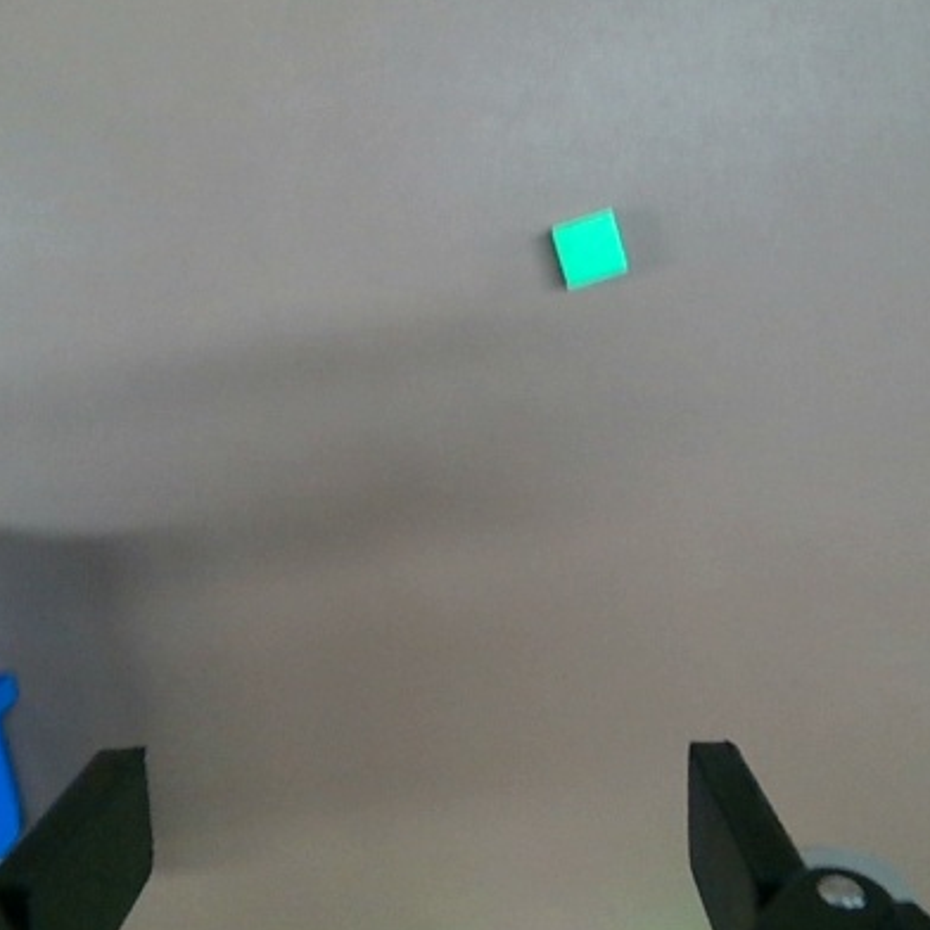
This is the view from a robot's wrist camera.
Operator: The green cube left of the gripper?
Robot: No
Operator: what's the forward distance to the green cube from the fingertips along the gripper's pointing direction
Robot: 0.377 meters
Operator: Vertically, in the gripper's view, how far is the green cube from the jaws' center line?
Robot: 0.121 meters up
